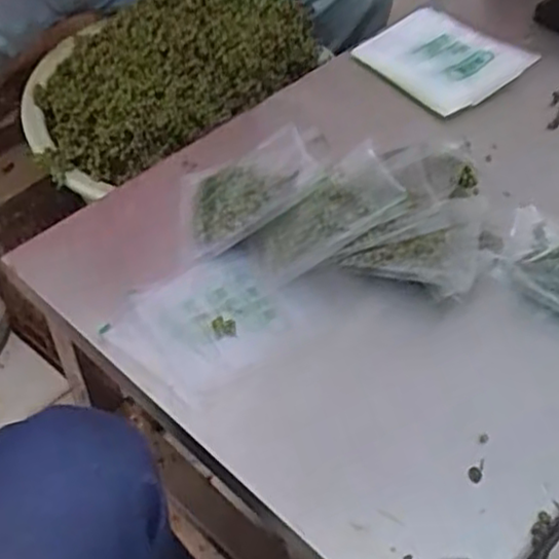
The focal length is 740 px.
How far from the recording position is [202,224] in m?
0.623

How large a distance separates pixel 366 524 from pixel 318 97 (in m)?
0.456

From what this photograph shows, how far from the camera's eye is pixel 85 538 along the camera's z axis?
1.362ft

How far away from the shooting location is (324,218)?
1.927ft

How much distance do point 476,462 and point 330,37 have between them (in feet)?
2.376

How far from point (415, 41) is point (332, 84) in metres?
0.118

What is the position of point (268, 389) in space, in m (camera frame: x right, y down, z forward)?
(-0.008, 0.081, 0.537)

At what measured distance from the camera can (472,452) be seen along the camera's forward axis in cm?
51.0

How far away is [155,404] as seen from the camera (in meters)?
0.520

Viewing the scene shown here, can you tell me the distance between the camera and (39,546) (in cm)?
40.8

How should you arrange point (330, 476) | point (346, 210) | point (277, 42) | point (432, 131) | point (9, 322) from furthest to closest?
1. point (9, 322)
2. point (277, 42)
3. point (432, 131)
4. point (346, 210)
5. point (330, 476)

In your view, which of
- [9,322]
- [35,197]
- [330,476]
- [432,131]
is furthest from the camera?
[9,322]

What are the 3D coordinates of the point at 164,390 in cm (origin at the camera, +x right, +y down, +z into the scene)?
(-8.2, 8.0, 52.4)

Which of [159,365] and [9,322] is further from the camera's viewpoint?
[9,322]

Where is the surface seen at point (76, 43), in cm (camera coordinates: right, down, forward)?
(-25.3, -29.3, 92.7)

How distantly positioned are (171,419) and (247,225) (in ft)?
0.580

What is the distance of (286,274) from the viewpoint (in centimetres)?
59.4

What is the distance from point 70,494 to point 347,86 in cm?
51.9

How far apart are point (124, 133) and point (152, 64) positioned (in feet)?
0.256

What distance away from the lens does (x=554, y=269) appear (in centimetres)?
59.5

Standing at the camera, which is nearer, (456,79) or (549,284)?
(549,284)

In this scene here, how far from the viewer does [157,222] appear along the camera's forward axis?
0.647 metres
